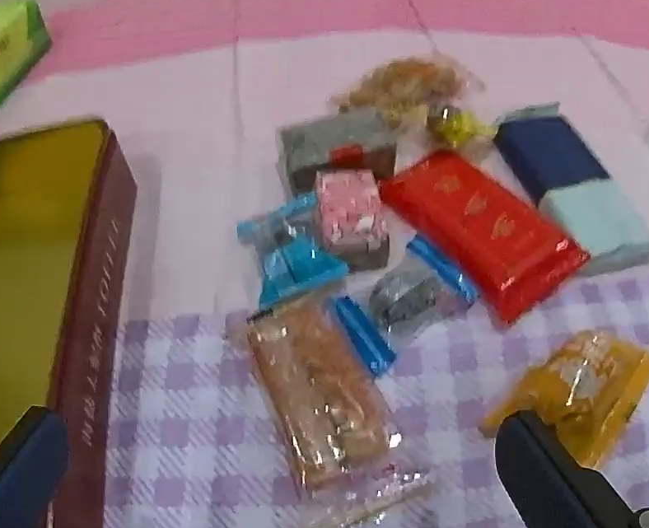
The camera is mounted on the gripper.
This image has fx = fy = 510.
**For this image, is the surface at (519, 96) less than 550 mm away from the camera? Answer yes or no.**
yes

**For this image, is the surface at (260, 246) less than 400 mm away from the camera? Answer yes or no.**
yes

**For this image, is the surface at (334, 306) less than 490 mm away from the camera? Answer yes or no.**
yes

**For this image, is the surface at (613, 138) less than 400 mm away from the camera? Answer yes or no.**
yes

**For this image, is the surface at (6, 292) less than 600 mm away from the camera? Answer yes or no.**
yes

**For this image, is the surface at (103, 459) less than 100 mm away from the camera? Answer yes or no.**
no

